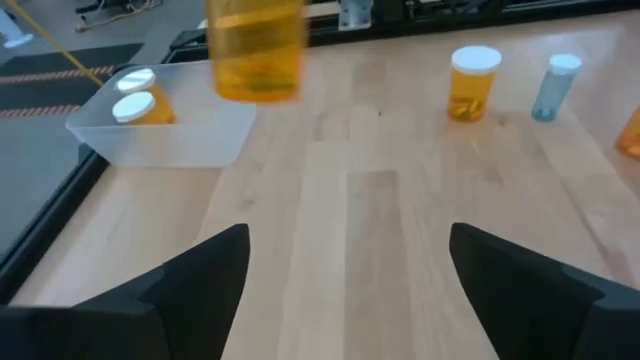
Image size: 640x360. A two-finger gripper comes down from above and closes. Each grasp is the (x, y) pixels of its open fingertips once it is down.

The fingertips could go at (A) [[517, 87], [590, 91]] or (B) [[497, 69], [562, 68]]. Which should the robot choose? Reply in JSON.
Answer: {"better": "A", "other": "misses"}

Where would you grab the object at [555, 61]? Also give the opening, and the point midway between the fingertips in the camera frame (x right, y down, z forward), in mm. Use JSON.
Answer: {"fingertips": [[527, 84], [581, 94]], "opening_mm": 46, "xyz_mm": [227, -92, 315]}

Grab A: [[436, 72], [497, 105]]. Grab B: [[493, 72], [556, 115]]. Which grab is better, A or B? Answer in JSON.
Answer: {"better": "A", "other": "slips"}

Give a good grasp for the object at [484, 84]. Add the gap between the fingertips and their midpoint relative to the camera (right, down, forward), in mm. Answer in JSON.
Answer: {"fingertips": [[438, 81], [506, 87]], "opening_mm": 66, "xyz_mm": [153, -102, 332]}

